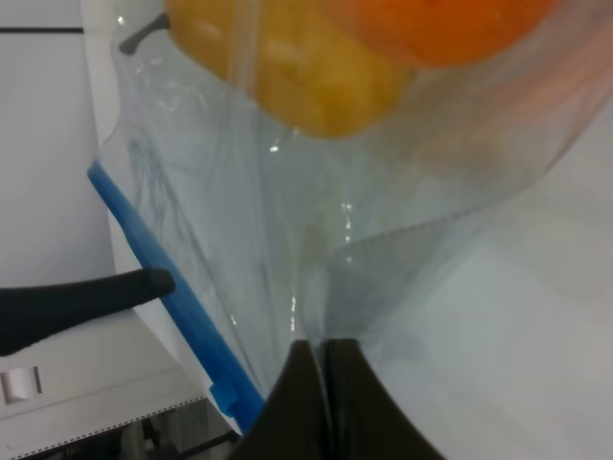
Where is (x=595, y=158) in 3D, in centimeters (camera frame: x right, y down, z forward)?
(9.0, -2.3, 18.1)

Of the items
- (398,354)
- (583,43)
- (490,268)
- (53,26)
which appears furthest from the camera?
(53,26)

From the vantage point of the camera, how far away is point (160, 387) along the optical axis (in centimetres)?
123.9

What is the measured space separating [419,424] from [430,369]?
32 mm

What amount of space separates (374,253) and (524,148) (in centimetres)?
9.5

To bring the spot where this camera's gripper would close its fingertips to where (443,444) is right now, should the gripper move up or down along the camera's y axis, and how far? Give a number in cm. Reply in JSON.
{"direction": "down", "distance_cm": 6.5}

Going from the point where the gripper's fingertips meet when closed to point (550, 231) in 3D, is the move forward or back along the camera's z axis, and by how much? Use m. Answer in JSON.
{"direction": "forward", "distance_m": 0.079}

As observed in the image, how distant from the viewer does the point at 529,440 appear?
0.731ft

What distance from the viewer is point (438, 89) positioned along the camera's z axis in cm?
23.5

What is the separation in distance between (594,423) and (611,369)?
2.2 cm

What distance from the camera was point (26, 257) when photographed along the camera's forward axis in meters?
0.736

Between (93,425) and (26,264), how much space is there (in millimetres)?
553

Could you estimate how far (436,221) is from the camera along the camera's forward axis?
24.9cm

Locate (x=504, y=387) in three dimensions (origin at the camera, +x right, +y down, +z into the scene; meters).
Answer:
(0.078, 0.060, 0.229)

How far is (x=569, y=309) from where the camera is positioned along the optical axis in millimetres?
198

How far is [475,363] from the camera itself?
0.239 meters

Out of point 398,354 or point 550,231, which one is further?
point 398,354

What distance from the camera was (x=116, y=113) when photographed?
2.113 feet

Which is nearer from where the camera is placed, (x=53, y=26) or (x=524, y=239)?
(x=524, y=239)

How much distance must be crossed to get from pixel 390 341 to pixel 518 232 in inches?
3.90

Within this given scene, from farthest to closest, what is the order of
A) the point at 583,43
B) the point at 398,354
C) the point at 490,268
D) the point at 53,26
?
the point at 53,26
the point at 398,354
the point at 490,268
the point at 583,43

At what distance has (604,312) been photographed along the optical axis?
0.614 ft

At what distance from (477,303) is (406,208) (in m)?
0.054

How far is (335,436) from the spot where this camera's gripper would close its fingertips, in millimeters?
25

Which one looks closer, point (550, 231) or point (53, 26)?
point (550, 231)

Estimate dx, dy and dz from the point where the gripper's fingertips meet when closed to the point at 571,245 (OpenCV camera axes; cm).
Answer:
(8.4, -2.7, 7.3)

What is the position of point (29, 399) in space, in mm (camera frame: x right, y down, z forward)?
(-506, 303, 1070)
